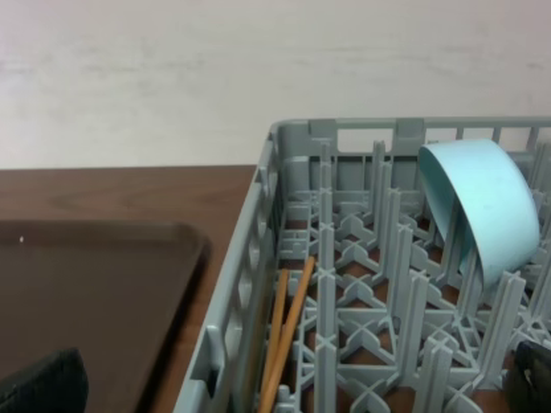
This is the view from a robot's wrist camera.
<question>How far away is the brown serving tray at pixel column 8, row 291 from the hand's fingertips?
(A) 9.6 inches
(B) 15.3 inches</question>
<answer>(B) 15.3 inches</answer>
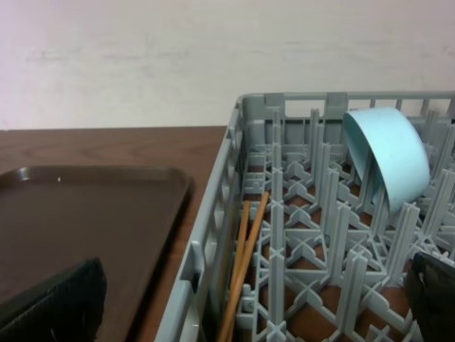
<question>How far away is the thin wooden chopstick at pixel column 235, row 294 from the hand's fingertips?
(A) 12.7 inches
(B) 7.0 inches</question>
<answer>(B) 7.0 inches</answer>
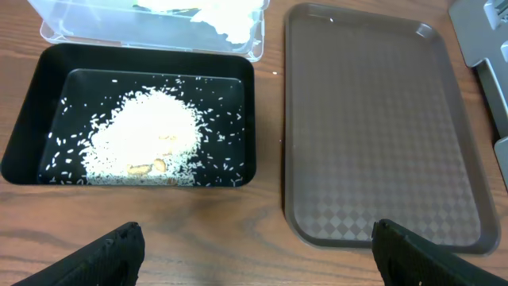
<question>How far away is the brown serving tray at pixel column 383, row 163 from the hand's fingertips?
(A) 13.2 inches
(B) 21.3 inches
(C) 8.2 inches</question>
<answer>(A) 13.2 inches</answer>
